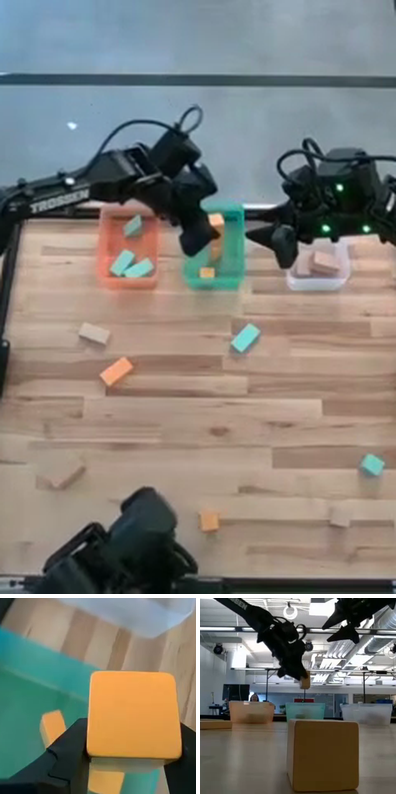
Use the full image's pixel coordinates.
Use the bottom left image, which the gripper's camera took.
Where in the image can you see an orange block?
(133,714)

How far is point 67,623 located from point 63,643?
2.6 centimetres

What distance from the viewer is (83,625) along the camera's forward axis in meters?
0.292

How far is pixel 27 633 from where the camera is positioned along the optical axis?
0.274m

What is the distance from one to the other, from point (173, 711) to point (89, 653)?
0.209m

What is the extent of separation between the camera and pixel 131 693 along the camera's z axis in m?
0.087

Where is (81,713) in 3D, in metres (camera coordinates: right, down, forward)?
(-0.017, 0.018, 0.262)

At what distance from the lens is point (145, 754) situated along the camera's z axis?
7.9 cm

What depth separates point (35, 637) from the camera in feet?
0.903

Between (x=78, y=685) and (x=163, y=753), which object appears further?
(x=78, y=685)

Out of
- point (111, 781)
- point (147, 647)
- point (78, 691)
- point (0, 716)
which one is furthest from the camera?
point (147, 647)

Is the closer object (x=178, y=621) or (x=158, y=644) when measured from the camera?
(x=178, y=621)

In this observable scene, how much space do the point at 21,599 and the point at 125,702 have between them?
0.810 ft

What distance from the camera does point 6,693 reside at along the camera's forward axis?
0.249 metres

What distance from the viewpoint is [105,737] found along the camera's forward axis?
8.1cm

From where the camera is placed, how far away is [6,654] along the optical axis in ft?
0.779

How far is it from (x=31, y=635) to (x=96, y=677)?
20.8cm

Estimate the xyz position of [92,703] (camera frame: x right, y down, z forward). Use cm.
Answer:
(-0.2, 0.3, 8.5)
